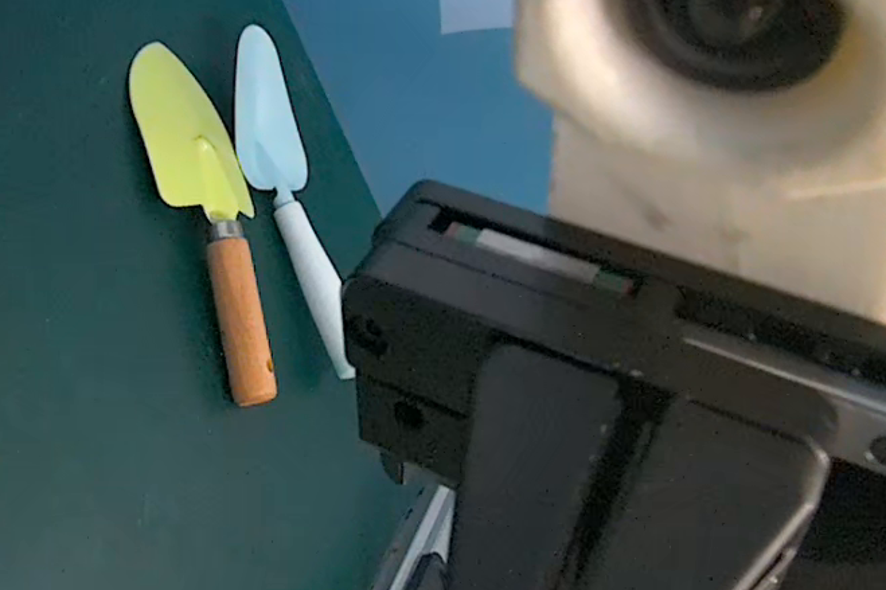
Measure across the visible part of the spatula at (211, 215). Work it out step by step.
Real size ≈ 17.8 cm
Endpoints: (150, 45), (276, 391)
Size in the image = √((276 - 150)² + (391 - 45)²) = 368 px
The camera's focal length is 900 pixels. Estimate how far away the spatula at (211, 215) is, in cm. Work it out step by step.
Distance from the camera = focal length · real size / size in the image = 900 · 17.8 / 368 = 43.5 cm
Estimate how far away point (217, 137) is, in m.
0.48
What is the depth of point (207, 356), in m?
0.45
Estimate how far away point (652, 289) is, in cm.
13.4
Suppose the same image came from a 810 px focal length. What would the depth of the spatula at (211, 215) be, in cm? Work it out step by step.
Distance from the camera = focal length · real size / size in the image = 810 · 17.8 / 368 = 39.2 cm
